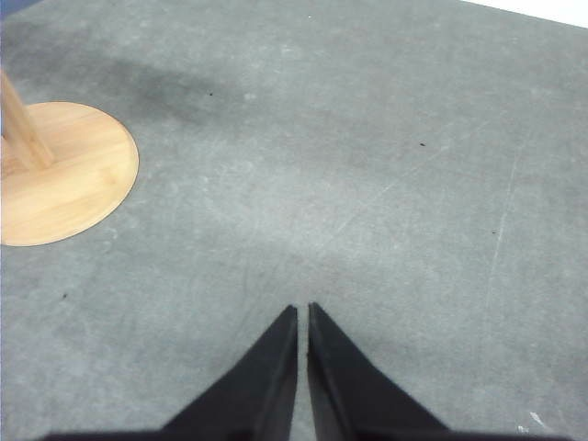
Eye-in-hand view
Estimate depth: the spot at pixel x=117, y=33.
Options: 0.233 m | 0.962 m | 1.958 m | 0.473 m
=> 0.473 m
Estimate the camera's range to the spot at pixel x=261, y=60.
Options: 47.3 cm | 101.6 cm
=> 47.3 cm
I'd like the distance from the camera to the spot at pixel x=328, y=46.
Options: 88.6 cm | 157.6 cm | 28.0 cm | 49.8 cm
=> 49.8 cm
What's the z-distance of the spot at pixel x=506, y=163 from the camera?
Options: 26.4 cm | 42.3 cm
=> 42.3 cm
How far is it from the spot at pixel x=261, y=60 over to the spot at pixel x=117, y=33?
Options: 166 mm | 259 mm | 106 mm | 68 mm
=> 166 mm
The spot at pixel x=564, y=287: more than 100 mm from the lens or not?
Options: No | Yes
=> Yes
